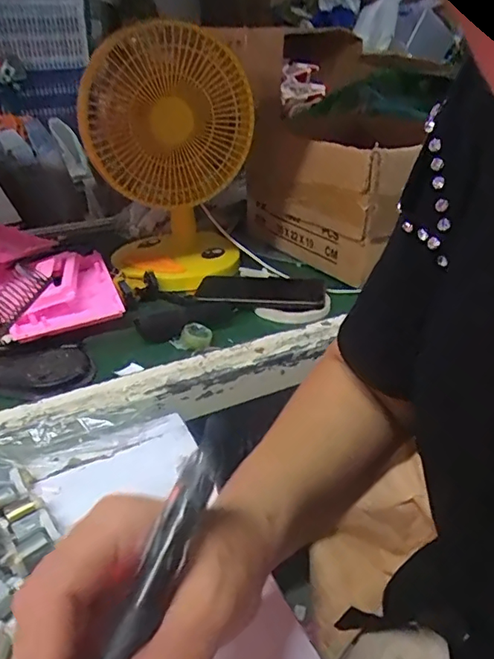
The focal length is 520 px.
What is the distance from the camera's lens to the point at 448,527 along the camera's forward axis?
42.3 cm

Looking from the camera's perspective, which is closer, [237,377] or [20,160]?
[237,377]

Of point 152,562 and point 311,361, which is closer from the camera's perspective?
point 152,562

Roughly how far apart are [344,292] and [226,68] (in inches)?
12.39

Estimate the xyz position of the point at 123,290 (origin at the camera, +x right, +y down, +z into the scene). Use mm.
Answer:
(-159, -50, 676)

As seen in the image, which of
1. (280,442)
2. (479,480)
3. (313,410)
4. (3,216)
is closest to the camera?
(280,442)

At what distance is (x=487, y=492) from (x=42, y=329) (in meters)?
0.488

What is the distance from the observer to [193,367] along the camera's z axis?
54.0cm

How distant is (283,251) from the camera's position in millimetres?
827

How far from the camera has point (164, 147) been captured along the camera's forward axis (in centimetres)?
67.6

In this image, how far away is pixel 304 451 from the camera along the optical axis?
33.0 centimetres

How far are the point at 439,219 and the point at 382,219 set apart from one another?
0.395 meters

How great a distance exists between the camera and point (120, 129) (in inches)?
26.10

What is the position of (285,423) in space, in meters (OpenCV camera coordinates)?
(0.027, 0.066, 0.369)

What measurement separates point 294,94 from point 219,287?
154.2cm

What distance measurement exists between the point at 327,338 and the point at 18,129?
1736 millimetres

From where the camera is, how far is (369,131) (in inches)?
37.00

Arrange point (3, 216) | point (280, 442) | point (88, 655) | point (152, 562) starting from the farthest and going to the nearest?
1. point (3, 216)
2. point (280, 442)
3. point (152, 562)
4. point (88, 655)

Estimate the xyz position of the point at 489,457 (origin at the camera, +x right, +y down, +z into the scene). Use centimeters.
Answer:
(19.7, 10.4, 42.7)

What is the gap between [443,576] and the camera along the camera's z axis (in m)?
0.406

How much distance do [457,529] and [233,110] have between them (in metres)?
0.546

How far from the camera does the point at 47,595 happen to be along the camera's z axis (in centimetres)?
16.6

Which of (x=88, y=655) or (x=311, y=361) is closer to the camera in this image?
(x=88, y=655)
